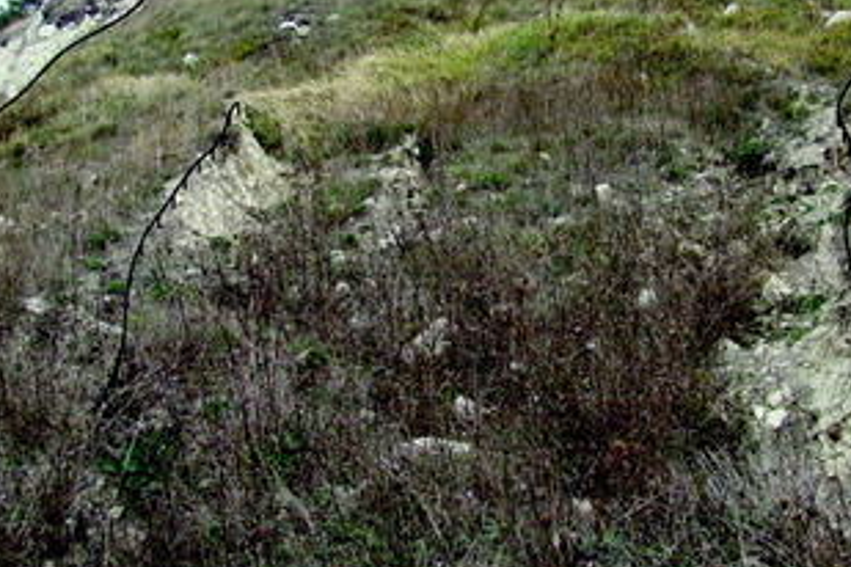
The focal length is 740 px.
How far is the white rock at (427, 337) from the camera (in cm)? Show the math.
Opposite edges: (405, 361), (450, 322)
Physical size ≈ 28.4 cm
Apparent size = sqrt((450 - 405)^2 + (361 - 322)^2) = 60 px
Depth = focal length * physical size / apparent size = 740 * 28.4 / 60 = 350.3 cm
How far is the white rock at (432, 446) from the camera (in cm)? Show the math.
Opposite edges: (400, 446), (472, 446)
Physical size ≈ 27.4 cm
Apparent size = 472 - 400 = 72 px
Depth = focal length * physical size / apparent size = 740 * 27.4 / 72 = 281.6 cm
